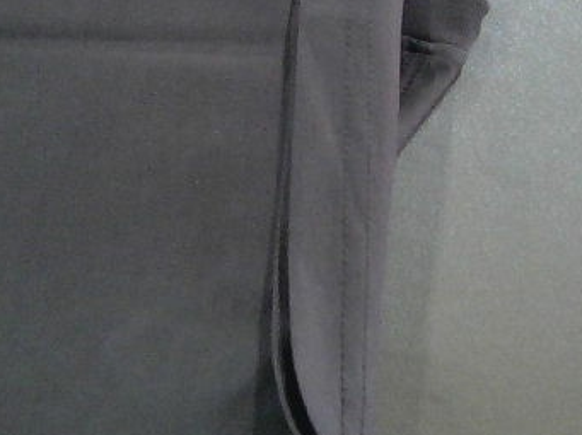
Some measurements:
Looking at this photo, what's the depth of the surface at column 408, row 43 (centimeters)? about 23.1 cm
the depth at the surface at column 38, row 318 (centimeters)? about 21.1 cm
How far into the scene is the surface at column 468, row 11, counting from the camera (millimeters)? about 234 mm
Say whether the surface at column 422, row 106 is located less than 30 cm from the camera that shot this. yes
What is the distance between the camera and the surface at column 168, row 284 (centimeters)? about 21.2 cm
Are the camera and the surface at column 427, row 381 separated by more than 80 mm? yes
